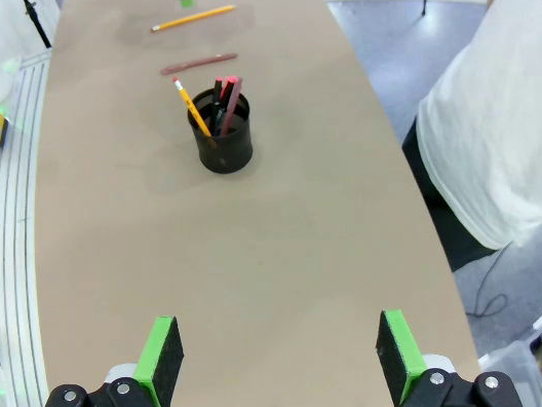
- Give me the range from the camera to the cup located at [224, 145].
1) 19.1 in 2) 36.1 in
- 1
- What depth does the camera see pixel [538, 67] at?
1) 4.7 in 2) 14.9 in 3) 2.7 in 4) 8.4 in
- 2
- Compute the depth of pixel [94, 98] in camera coordinates.
1) 24.1 in 2) 100.0 in 3) 11.9 in 4) 49.1 in
- 1
